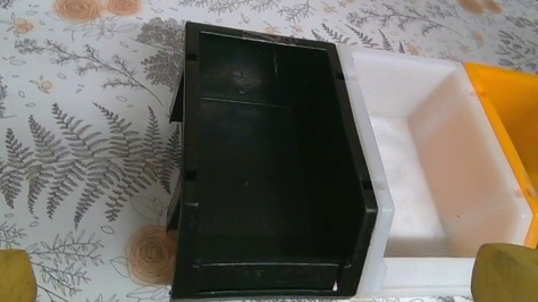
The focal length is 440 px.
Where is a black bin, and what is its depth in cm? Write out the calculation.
Location: (271, 212)
Endpoints: (272, 36), (272, 295)
Apparent size = 295 - 36 = 259 px
Physical size ~ 17.9 cm
Distance = focal length * physical size / apparent size = 440 * 17.9 / 259 = 30.4 cm
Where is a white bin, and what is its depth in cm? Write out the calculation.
Location: (451, 198)
Endpoints: (428, 59), (447, 294)
Apparent size = sqrt((447 - 428)**2 + (294 - 59)**2) = 236 px
Physical size ~ 18.3 cm
Distance = focal length * physical size / apparent size = 440 * 18.3 / 236 = 34.1 cm
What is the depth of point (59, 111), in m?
0.34
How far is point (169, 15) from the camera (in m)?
0.43
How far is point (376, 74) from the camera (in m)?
0.37
